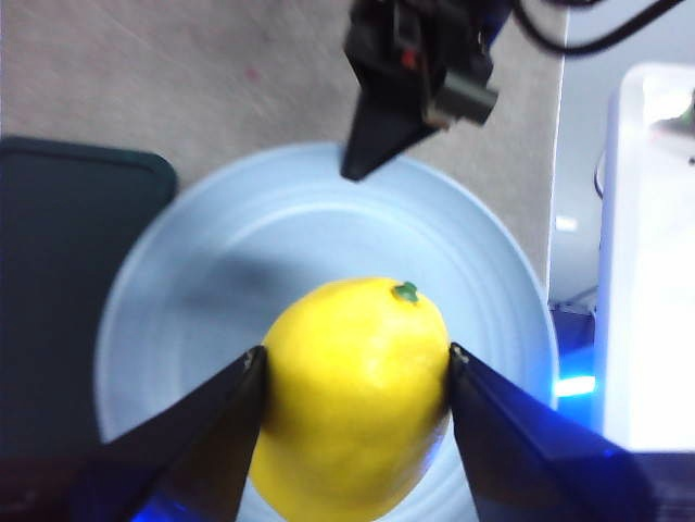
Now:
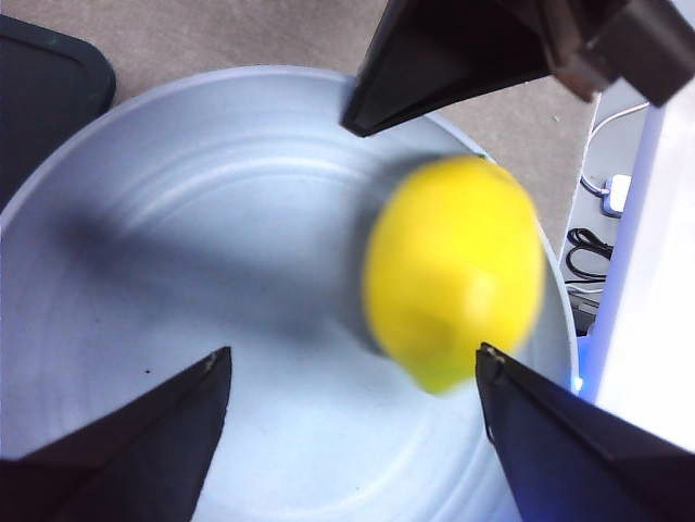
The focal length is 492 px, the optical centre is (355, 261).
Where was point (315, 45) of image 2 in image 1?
[322, 124]
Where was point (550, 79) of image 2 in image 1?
[512, 115]
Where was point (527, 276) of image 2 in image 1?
moved
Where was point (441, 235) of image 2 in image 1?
moved
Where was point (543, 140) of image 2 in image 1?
[516, 163]
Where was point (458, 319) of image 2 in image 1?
moved
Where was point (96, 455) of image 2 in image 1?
on the gripper
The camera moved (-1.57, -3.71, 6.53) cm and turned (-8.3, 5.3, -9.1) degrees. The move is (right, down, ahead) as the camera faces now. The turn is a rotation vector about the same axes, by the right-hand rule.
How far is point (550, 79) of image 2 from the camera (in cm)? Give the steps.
Match in image 1: (512, 115)
Lens distortion: small
Without the rotation = (512, 115) rotated by (8.3, -5.3, 9.1) degrees = (497, 63)
Disparity in x = 497 - 550 = -53 px
Pixels from centre = 497 - 355 = 142 px
Depth = (focal length * move right - pixels from centre * move ahead) / disparity = (492 * (-1.57) - 142 * 6.53) / (-53) = (-772.44 - 927.26) / (-53) = -1699.7 / (-53) = 32.1 cm
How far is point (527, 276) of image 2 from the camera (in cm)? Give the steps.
Match in image 1: it moved, so can't triangulate
Depth ≈ 18.6 cm
